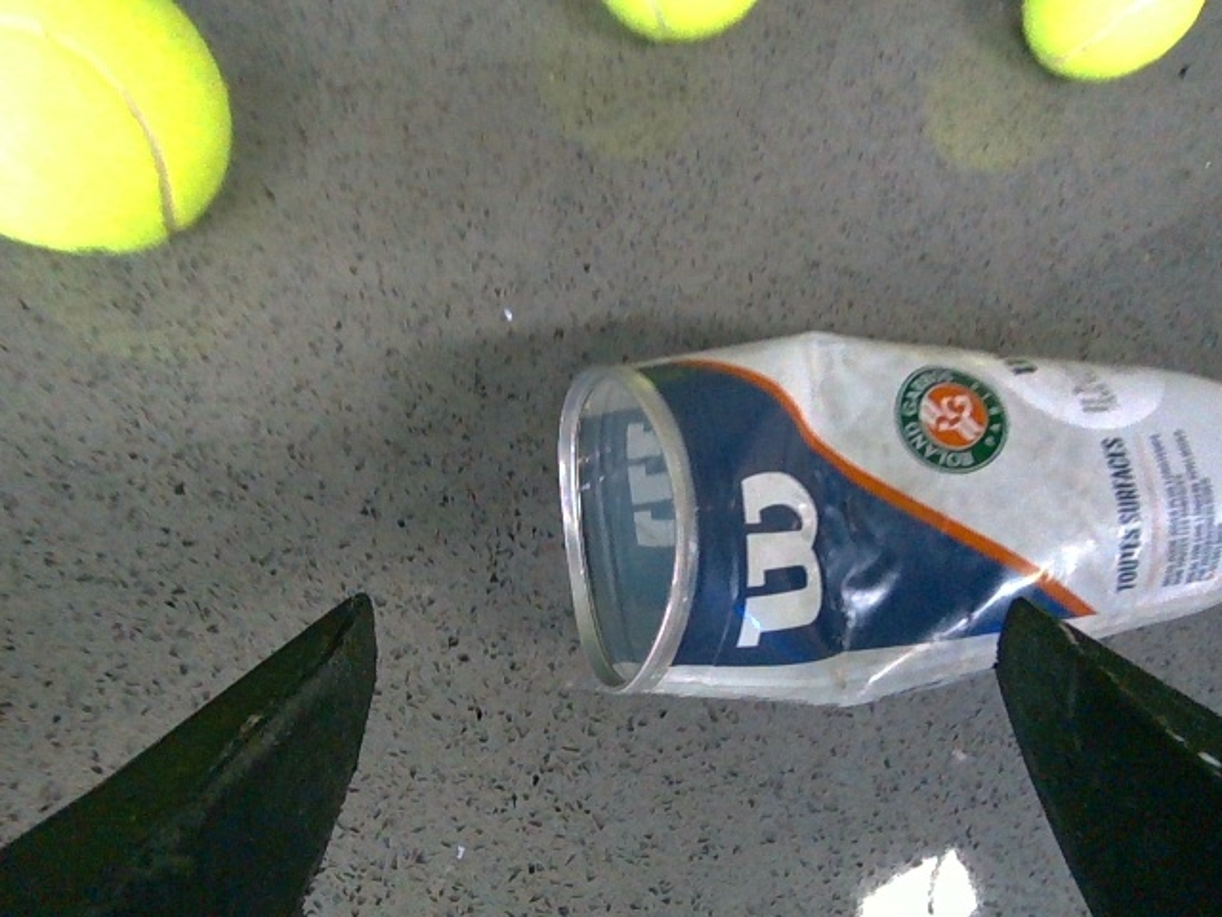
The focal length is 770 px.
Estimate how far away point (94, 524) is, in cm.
18.1
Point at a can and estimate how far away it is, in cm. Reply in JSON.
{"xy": [812, 516], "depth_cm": 17.0}
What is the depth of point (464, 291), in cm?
22.6
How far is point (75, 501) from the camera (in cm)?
18.2
